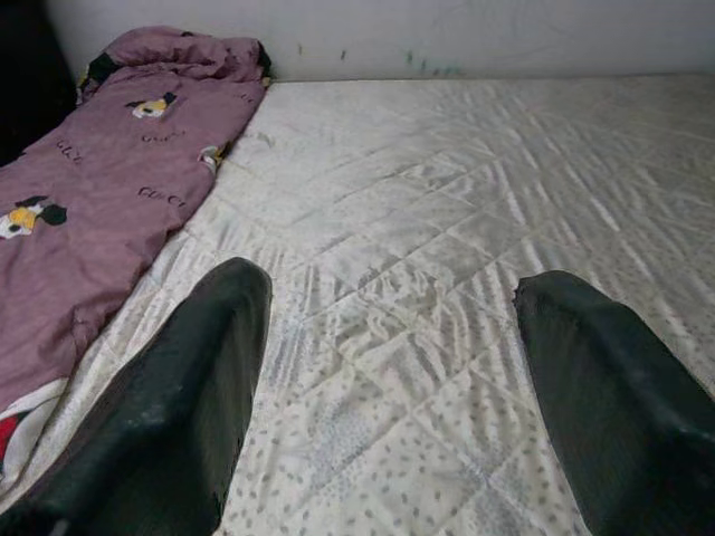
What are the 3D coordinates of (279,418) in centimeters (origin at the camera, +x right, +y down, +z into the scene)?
(-8.3, 16.6, 49.1)

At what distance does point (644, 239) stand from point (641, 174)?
214 mm

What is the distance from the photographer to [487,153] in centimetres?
92.6

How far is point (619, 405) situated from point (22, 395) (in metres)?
0.594

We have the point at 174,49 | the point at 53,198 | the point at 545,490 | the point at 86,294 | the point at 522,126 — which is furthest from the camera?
the point at 174,49

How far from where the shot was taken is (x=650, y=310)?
0.588 m

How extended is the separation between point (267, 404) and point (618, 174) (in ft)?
2.475

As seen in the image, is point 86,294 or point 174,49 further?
point 174,49

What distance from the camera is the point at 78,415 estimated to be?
19.79 inches

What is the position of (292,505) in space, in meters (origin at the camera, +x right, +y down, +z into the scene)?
(-0.060, 0.224, 0.423)

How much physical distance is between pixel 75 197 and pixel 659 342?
0.939 meters

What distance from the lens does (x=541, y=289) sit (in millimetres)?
92

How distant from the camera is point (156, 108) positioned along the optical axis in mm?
1090

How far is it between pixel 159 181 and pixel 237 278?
0.839 m

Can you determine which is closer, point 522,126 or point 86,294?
point 86,294

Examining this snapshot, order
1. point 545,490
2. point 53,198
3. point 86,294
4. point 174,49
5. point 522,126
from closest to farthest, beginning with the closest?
point 545,490
point 86,294
point 53,198
point 522,126
point 174,49

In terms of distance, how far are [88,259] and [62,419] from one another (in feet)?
0.834

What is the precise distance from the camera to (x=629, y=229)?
2.366 feet

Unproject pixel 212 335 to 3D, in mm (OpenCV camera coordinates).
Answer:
(-22, 11, 69)

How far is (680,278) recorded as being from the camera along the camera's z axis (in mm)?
633

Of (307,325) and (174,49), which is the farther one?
(174,49)

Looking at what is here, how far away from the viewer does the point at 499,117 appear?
1060mm

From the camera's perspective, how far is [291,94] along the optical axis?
121.8 centimetres
